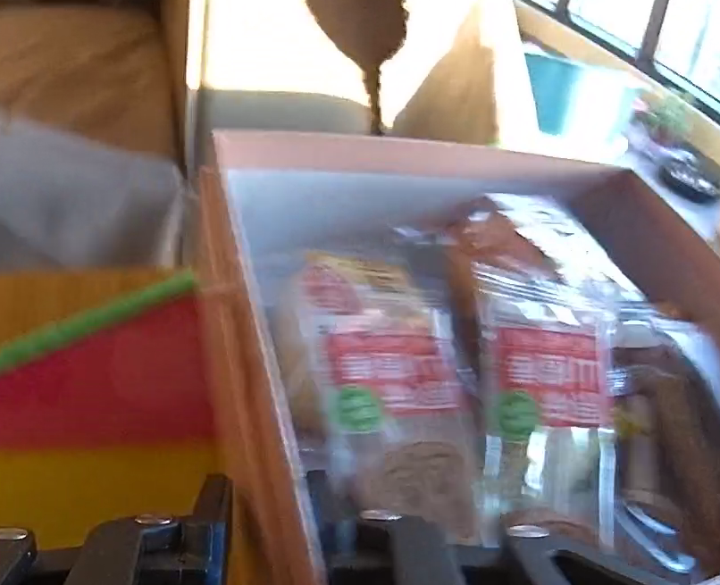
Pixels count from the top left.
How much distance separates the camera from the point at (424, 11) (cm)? 48.2 centimetres.
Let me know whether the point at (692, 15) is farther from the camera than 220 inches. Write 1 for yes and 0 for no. 0
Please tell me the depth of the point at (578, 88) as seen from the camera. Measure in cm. 115.6 centimetres.
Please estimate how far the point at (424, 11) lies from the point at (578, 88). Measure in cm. 77.8 centimetres.
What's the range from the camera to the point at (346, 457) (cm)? 15.4 centimetres.
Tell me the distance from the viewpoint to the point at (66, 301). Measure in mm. 249 millimetres.
